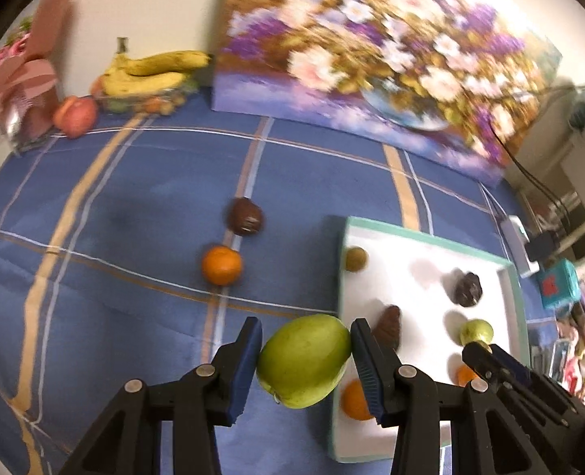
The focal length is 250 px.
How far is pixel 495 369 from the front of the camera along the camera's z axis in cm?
10.2

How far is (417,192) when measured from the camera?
330 mm

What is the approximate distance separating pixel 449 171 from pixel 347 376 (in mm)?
412

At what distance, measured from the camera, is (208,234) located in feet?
0.800

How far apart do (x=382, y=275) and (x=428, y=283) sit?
6.5cm

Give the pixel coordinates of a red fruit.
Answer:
(75, 115)

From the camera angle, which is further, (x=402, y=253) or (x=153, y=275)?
(x=402, y=253)

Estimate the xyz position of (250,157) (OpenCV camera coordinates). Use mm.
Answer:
(-55, -104, 308)

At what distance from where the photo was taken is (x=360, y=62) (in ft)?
0.967

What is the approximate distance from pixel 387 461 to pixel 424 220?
29.2 centimetres

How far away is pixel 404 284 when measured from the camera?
0.820 ft

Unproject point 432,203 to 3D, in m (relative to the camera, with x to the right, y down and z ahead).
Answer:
(0.205, -0.054, 0.325)

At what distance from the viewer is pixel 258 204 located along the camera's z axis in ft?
0.891

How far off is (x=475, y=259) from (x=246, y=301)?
0.991ft

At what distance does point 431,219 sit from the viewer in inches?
12.04

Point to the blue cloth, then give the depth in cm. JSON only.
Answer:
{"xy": [116, 255], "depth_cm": 21.3}

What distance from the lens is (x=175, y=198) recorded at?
26.0cm

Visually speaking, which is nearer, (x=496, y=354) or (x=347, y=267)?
(x=496, y=354)

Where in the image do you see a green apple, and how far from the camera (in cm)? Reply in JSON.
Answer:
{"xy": [304, 365], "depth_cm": 8.6}

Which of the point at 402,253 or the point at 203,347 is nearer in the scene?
the point at 203,347
